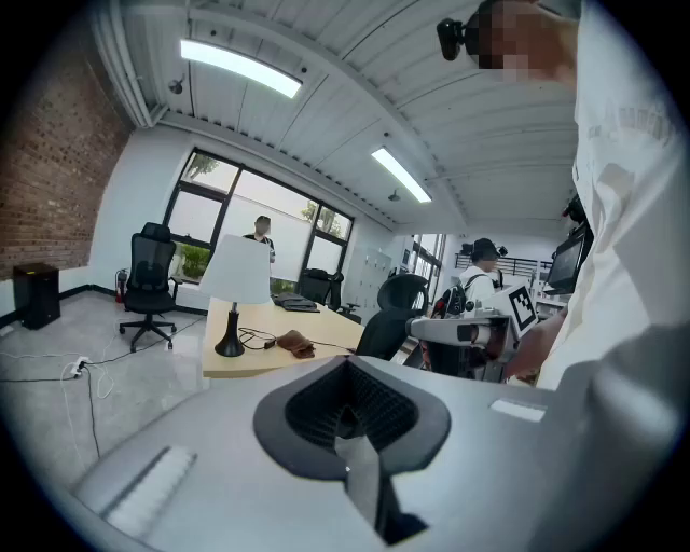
- Locate a lamp with one point.
- (235, 270)
- Depth of the point at (208, 244) from the viewer?
- approximately 2.18 m
- Can you tell how much farther the camera is from the point at (463, 183) than from the point at (202, 343)?
- approximately 0.56 m
